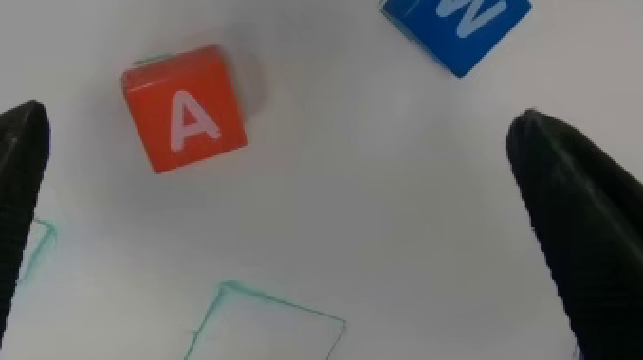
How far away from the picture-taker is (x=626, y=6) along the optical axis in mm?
217

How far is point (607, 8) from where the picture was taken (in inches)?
8.47

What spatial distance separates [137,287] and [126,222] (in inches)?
1.09

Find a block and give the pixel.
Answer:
(188, 110)

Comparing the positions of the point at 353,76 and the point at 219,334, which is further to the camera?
the point at 219,334

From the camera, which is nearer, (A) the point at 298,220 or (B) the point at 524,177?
(B) the point at 524,177

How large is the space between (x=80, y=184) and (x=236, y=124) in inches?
2.22

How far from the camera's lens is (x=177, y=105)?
17.0 cm

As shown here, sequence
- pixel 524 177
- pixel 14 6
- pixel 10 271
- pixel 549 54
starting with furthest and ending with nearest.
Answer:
pixel 549 54
pixel 14 6
pixel 524 177
pixel 10 271

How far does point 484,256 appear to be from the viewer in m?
0.26

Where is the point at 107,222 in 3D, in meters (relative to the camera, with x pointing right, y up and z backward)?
(-0.072, -0.014, -0.198)

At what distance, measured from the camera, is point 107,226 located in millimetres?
199

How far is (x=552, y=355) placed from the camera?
0.976 ft

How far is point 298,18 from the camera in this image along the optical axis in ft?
0.60

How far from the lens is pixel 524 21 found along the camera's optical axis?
208mm

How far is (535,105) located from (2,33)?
176mm

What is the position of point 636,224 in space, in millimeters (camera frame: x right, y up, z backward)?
(44, -6, -95)

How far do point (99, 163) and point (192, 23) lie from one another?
0.177ft
